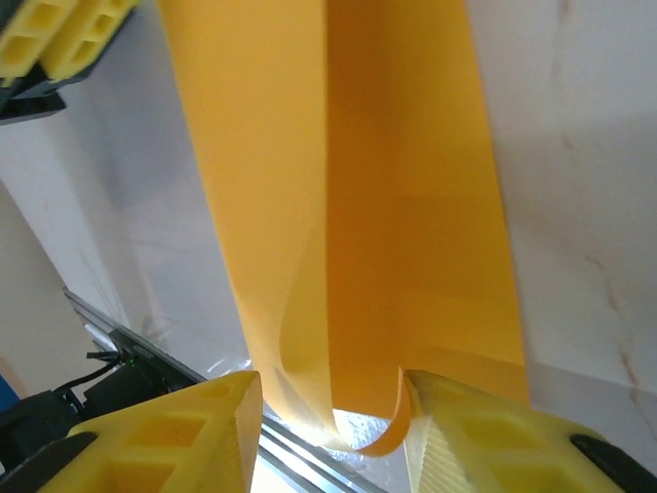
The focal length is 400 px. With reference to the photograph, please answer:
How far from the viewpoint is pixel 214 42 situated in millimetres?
121

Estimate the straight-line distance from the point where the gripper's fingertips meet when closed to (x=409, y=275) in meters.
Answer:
0.04

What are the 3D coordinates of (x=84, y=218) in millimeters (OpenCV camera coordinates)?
(-203, -24, 336)

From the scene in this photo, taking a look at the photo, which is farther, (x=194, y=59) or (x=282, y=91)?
(x=194, y=59)

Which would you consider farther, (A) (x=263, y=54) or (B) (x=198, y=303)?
(B) (x=198, y=303)

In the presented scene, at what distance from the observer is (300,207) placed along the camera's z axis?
0.12 m

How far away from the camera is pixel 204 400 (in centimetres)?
7.5

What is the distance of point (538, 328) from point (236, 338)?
0.18 meters

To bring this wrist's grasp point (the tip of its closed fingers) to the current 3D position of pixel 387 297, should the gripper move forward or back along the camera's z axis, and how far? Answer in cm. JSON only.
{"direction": "forward", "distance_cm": 2.5}

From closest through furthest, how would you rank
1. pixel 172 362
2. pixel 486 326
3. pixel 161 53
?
pixel 486 326 → pixel 161 53 → pixel 172 362

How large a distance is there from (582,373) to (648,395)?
1.2 centimetres

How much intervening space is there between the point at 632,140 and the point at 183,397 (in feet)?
0.30

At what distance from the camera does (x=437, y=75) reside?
0.08 m

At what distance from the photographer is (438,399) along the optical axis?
2.98 inches

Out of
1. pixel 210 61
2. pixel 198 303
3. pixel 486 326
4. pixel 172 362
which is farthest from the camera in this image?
pixel 172 362

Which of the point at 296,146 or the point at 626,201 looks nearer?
the point at 626,201

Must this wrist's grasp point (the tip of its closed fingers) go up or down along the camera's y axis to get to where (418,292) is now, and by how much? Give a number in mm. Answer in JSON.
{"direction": "up", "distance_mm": 21}

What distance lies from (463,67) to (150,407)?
88mm

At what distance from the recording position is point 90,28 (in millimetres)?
126

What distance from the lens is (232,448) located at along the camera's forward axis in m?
0.07

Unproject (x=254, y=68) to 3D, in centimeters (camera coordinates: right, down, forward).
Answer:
(-2.1, -5.0, 11.4)

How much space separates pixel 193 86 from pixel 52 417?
359 mm

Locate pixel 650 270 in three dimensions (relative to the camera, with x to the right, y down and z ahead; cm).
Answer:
(6.1, 0.5, 7.5)

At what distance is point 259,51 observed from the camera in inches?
4.32

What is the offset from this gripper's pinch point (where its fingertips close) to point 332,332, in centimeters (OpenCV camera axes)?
(0.0, -0.5, 3.9)

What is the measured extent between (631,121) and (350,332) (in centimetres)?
9.1

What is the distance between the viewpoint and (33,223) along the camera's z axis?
0.53 meters
